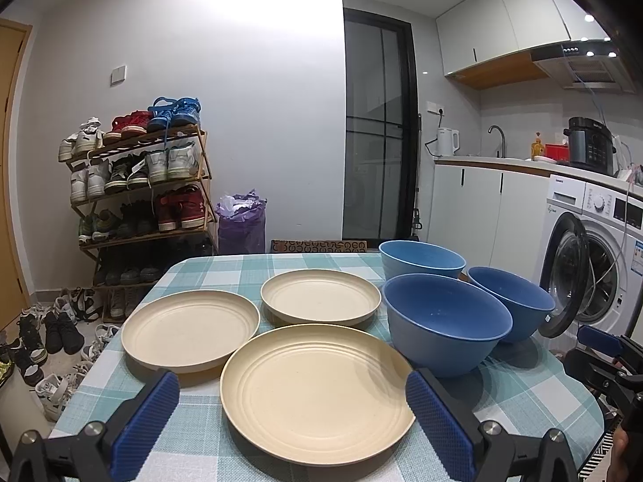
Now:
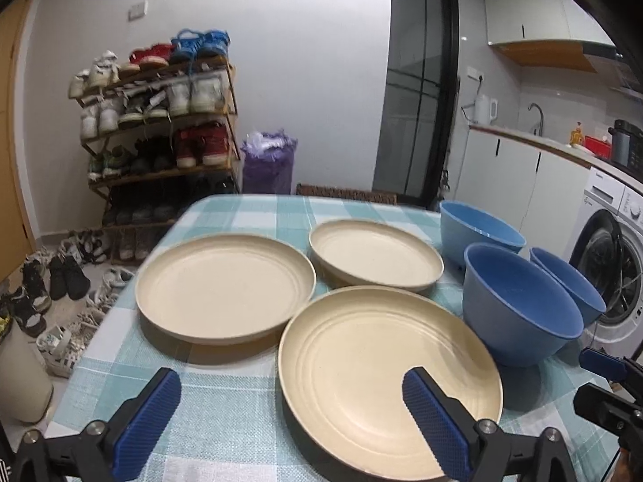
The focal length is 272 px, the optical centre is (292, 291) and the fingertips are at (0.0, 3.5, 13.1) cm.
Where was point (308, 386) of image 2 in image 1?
[247, 402]
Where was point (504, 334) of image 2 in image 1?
[423, 350]
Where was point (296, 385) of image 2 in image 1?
[236, 401]
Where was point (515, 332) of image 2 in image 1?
[431, 346]
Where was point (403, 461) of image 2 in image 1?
[322, 455]
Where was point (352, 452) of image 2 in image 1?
[278, 448]
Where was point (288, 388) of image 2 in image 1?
[227, 400]
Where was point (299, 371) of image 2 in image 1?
[240, 391]
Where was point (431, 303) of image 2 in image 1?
[362, 332]
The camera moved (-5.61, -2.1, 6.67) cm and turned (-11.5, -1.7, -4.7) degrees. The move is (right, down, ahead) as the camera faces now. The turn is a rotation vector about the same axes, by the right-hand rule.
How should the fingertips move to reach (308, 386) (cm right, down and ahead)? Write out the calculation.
In image 1: (247, 402)
Lens distortion: too large to triangulate
Estimated depth ≈ 19.5 cm
Right of the camera ≈ 1.2 cm
Down from the camera ≈ 7.2 cm
Offset = (right, down, depth) − fingertips = (1.2, 7.2, 19.5) − (0.0, 3.5, 13.1) = (1.2, 3.7, 6.4) cm
Would closing now pinch that exact spot? no
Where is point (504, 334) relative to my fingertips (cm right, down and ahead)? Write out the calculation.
In image 1: (423, 350)
Lens distortion: too large to triangulate
Estimated depth ≈ 18.2 cm
Right of the camera ≈ 18.6 cm
Down from the camera ≈ 3.8 cm
Offset = (right, down, depth) − fingertips = (18.6, 3.8, 18.2) − (0.0, 3.5, 13.1) = (18.6, 0.3, 5.1) cm
Would closing now pinch that exact spot? no
